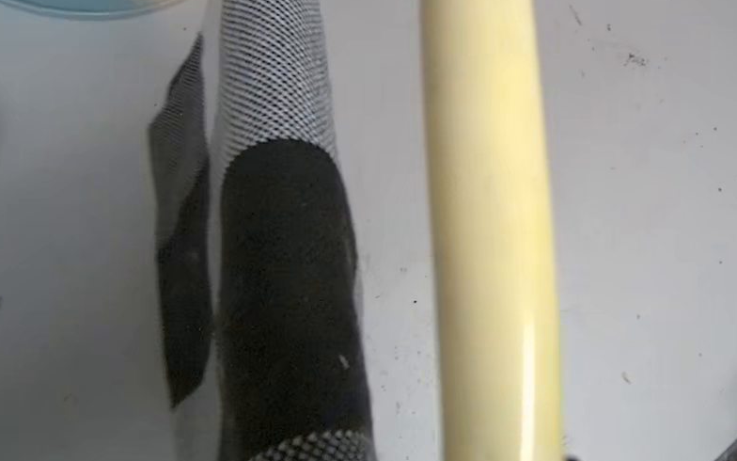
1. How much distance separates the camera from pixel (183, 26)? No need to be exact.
48 cm.
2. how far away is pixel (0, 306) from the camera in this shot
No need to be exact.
40 cm.
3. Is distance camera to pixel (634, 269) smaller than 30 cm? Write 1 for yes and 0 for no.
0
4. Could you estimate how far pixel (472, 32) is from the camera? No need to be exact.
6 cm.
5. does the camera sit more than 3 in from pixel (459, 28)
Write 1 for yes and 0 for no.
0
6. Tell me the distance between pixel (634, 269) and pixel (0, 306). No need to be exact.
39 cm.
